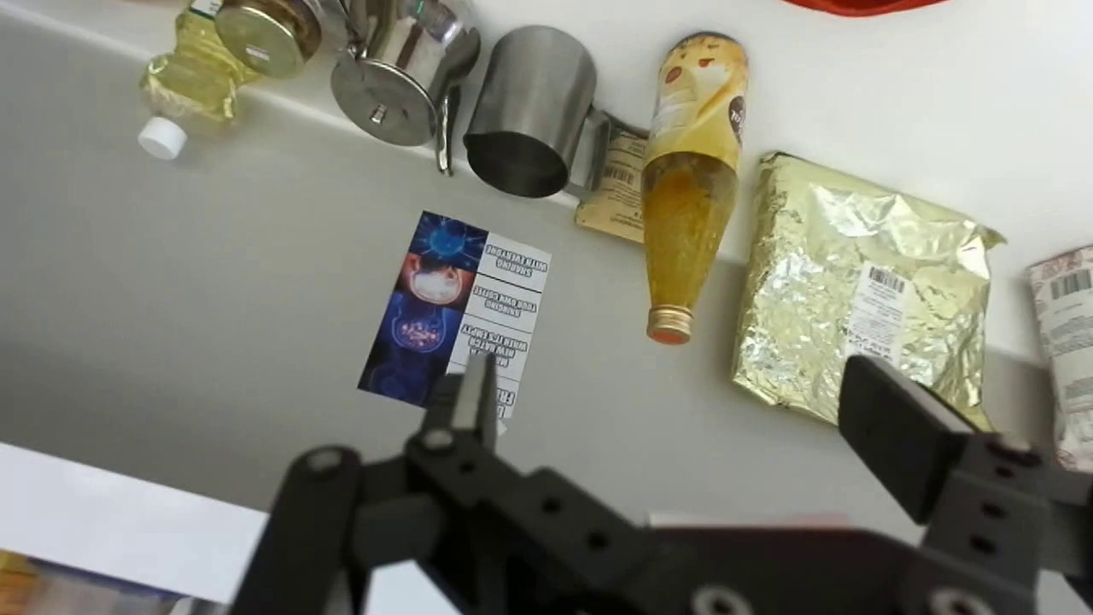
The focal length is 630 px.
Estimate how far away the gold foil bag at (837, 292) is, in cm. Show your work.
True size ≈ 24.9 cm
Opposite edges: (747, 280), (986, 313)
Apparent size = √((986 - 747)² + (313 - 280)²) = 241 px
Distance = focal length · true size / apparent size = 630 · 24.9 / 241 = 65.1 cm
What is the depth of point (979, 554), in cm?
8.3
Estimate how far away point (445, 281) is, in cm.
55.9
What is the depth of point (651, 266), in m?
0.471
